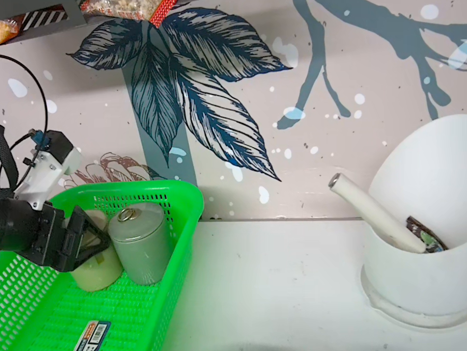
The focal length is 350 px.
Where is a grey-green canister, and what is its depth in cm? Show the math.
Pixel: (139, 228)
Opposite edges: (117, 252), (169, 235)
Size in the image = √((169 − 117)² + (252 − 235)²) = 55 px
Real size ≈ 7.2 cm
Distance from the camera = focal length × real size ÷ size in the image = 350 × 7.2 ÷ 55 = 45.8 cm
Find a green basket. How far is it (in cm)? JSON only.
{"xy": [0, 342], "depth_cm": 45.0}
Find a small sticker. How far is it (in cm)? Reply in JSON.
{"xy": [87, 349], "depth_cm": 43.8}
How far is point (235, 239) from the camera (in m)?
0.544
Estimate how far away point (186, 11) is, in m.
0.472
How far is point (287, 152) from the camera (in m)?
0.547
